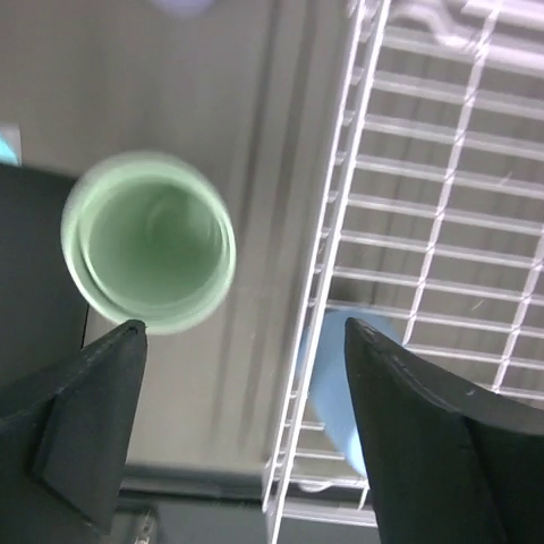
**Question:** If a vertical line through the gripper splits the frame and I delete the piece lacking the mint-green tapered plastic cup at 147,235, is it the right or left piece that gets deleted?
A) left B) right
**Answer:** B

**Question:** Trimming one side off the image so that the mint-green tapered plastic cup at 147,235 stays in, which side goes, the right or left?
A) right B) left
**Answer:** A

